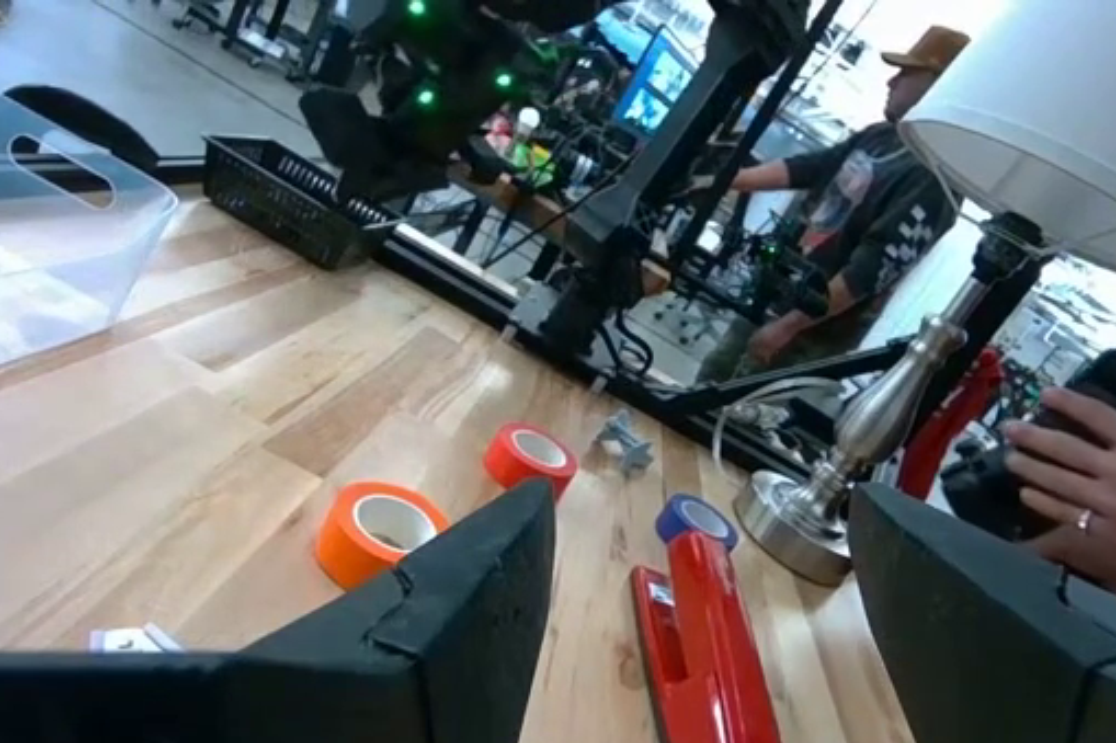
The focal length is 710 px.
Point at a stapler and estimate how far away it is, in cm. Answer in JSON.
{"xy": [715, 724], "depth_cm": 33.9}
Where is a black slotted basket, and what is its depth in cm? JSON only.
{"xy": [264, 183], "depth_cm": 60.5}
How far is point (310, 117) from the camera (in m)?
0.530
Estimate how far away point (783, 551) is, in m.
0.649
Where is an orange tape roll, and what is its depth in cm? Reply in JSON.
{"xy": [384, 518], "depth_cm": 36.5}
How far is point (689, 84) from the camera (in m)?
0.698
